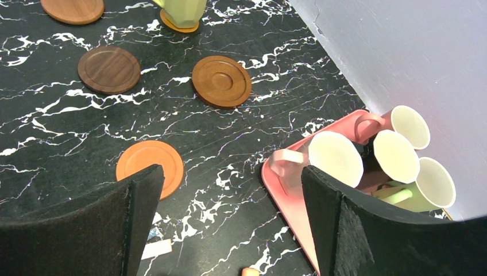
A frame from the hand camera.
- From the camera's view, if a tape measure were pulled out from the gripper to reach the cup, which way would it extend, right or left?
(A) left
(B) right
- B
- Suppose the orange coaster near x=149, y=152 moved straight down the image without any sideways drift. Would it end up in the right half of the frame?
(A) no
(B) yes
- A
